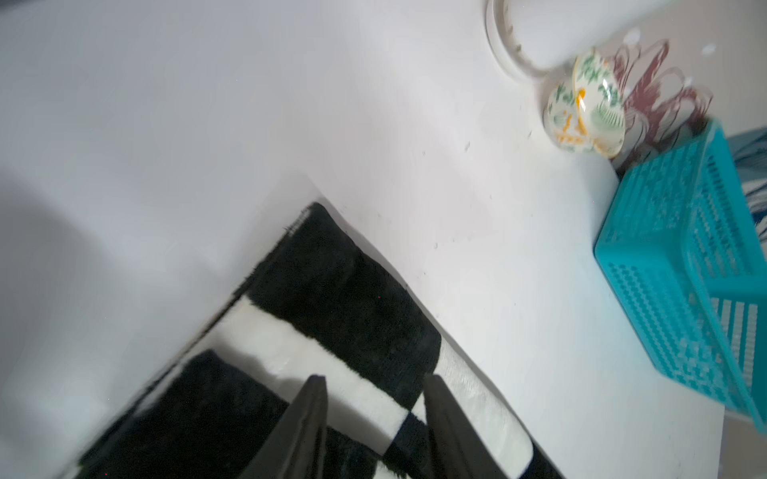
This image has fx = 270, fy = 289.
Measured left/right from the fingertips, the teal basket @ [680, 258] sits 32.4 centimetres right.
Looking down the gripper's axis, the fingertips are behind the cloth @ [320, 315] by 6.6 centimetres.
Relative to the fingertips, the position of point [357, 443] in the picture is lower.
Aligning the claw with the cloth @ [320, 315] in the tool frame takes 3.7 centimetres left and 2.9 centimetres down.
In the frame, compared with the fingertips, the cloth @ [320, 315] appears higher.
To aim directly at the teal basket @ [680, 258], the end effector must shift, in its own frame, down.
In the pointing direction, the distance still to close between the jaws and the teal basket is 18.5 centimetres.
